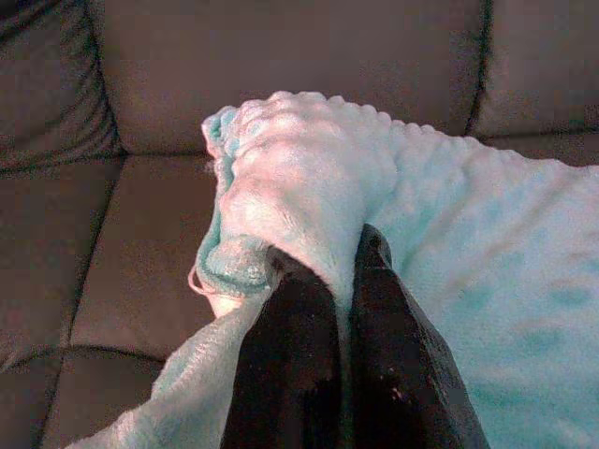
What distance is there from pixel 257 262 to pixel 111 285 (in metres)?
0.377

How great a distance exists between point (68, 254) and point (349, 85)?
0.384 metres

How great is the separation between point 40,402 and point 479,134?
609 mm

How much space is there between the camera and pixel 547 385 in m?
0.087

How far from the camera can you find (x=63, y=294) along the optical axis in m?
0.395

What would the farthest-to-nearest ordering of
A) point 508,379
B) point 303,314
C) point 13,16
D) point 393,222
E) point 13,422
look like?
1. point 13,16
2. point 13,422
3. point 393,222
4. point 508,379
5. point 303,314

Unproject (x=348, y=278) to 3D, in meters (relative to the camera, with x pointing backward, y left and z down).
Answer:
(-0.077, -0.009, 0.011)

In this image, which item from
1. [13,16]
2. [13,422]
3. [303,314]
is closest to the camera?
[303,314]

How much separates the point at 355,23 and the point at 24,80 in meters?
0.392

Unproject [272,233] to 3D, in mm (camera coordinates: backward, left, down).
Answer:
(-84, 7, 2)

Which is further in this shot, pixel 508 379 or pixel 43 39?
pixel 43 39

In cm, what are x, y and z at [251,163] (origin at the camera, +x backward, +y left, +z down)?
(-11.0, 1.5, -1.8)

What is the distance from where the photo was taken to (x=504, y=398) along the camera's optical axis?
0.085 meters

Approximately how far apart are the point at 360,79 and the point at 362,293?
44.3 cm

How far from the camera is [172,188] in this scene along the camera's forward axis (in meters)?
0.478

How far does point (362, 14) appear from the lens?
0.438m

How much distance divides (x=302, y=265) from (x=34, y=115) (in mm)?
518

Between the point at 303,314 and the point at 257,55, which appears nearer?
the point at 303,314

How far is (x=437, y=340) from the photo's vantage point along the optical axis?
0.067m

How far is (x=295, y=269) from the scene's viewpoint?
7.6cm

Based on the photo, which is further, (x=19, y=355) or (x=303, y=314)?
(x=19, y=355)

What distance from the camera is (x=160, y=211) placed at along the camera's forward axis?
1.506 feet

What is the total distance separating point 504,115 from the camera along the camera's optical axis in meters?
0.531
